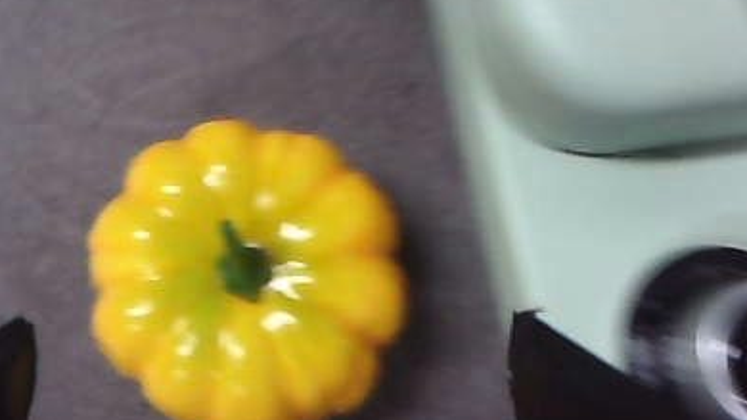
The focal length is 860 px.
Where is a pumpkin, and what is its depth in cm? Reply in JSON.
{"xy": [248, 280], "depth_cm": 20.0}
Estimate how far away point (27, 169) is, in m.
0.261
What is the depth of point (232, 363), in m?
0.195
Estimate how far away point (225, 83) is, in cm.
26.9
